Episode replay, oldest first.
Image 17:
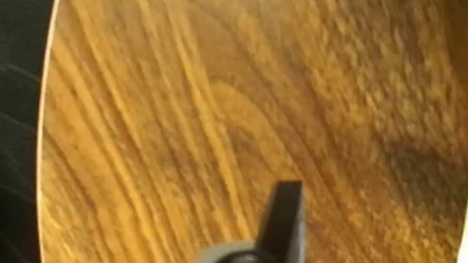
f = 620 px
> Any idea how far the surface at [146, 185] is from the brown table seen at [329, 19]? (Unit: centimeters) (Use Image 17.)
9.0
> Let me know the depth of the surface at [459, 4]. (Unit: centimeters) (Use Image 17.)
17.1
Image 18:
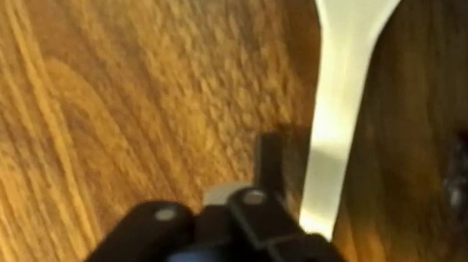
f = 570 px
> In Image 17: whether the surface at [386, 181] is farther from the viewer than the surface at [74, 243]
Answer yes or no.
no
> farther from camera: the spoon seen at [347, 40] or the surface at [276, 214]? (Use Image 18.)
spoon seen at [347, 40]
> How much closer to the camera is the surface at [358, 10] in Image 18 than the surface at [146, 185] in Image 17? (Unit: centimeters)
8.1
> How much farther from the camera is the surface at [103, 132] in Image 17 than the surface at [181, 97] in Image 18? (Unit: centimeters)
4.7
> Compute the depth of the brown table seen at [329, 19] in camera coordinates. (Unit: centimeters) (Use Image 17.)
18.4
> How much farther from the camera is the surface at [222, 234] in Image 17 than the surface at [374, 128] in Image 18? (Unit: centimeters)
5.9
